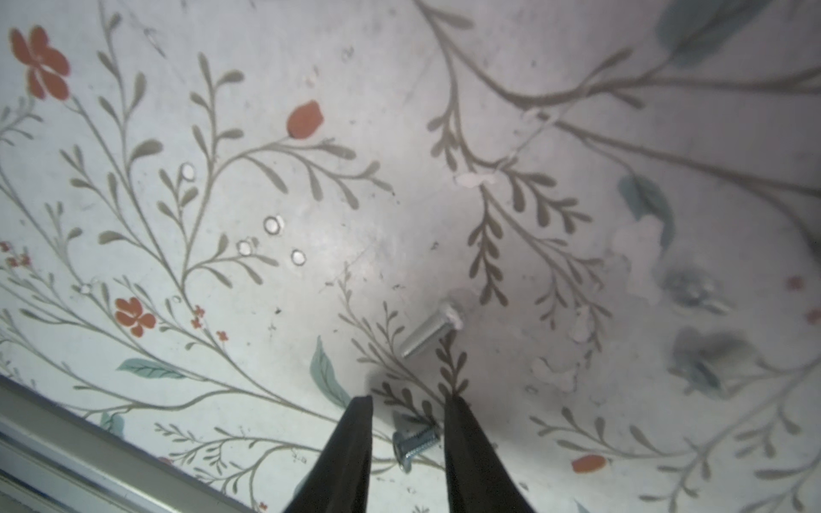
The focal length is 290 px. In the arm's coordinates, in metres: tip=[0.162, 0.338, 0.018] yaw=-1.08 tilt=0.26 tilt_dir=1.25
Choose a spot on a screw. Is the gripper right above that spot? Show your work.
Screw: pixel (416, 444)
Where the gripper would land: (411, 403)
Gap right in the picture: about 0.002 m
Gap up in the picture: about -0.015 m
Picture right, in the arm's axes = (cos(yaw), sin(yaw)) = (cos(-1.08), sin(-1.08)) = (0.471, -0.882)
Picture up, in the arm's axes = (-sin(yaw), cos(yaw)) = (0.882, 0.471)
Move = gap right * picture right + gap up * picture up = 0.002 * (0.471, -0.882) + (-0.015) * (0.882, 0.471) = (-0.012, -0.009) m
Goal = tip + move = (0.162, 0.338) + (-0.012, -0.009) = (0.150, 0.329) m
Length of the move = sqrt((-0.012)^2 + (-0.009)^2) = 0.015 m
Lined up (within 0.02 m)? 0.015 < 0.02, so yes
